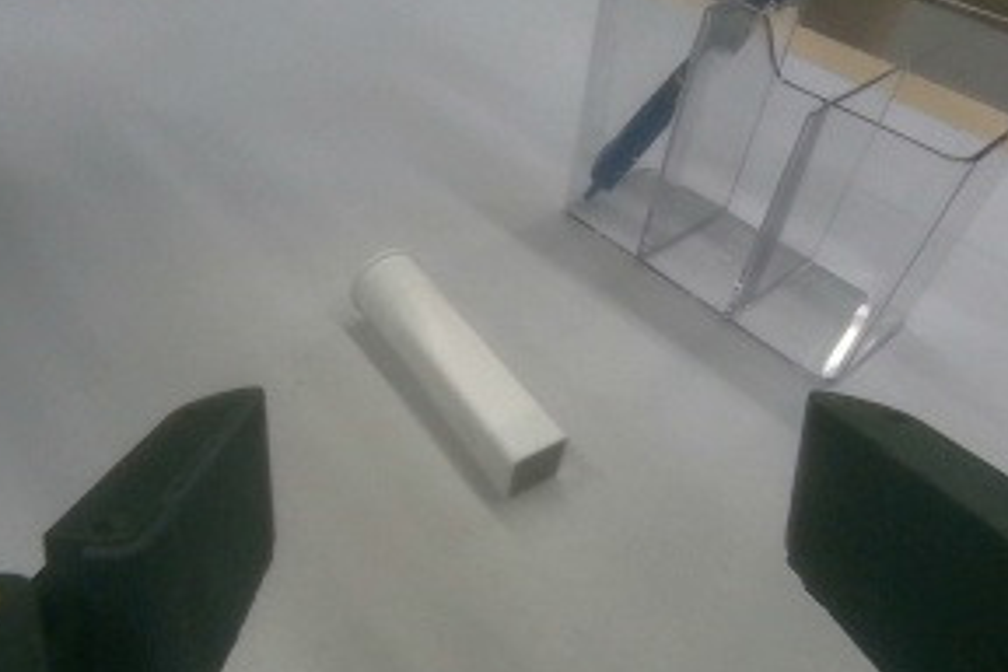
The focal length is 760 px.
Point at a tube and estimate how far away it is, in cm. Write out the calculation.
Position in the image: (456, 369)
Endpoints: (428, 396), (484, 348)
Apparent span = √((484 − 428)² + (396 − 348)²) = 74 px
Physical span ≈ 2.2 cm
Distance from the camera = focal length × physical span / apparent span = 760 × 2.2 / 74 = 22.6 cm
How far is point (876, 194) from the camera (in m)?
0.209
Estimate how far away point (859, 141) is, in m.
0.205
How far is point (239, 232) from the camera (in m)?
0.291
